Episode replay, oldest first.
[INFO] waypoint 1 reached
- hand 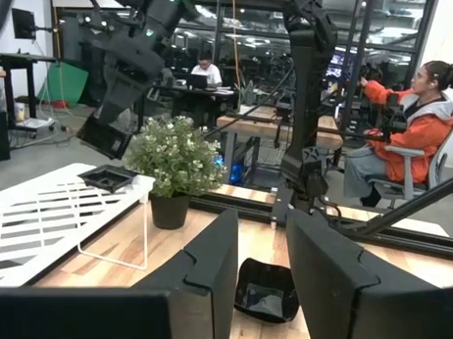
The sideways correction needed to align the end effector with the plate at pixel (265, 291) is 3.1 centimeters to the right.
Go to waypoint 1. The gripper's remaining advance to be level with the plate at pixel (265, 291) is 26.7 centimeters.
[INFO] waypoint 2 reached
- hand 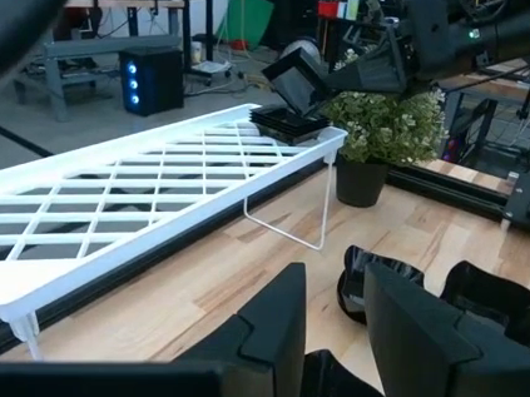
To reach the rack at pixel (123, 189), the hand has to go left.
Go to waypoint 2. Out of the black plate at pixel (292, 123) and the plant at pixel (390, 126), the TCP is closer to the black plate.
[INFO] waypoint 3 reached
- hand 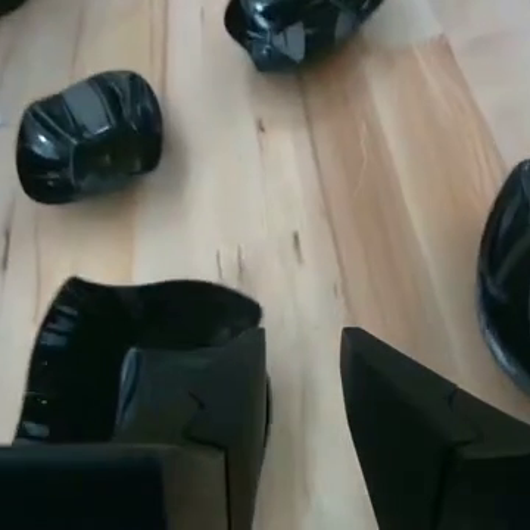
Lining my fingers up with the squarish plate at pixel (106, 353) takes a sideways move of 6.9 centimeters to the left.
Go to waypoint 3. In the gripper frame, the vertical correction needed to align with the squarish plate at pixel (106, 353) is 3.6 centimeters down.
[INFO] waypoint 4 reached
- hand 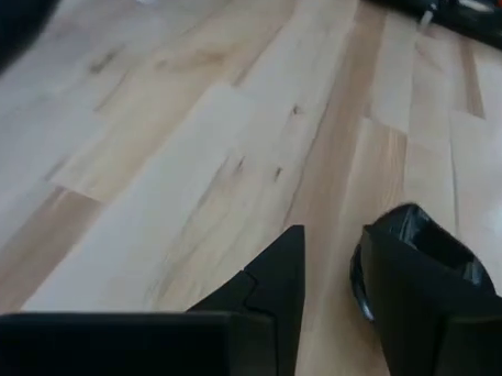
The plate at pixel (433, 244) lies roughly 13.4 centimeters from the fingertips.
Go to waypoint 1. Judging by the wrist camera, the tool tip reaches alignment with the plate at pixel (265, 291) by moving down.
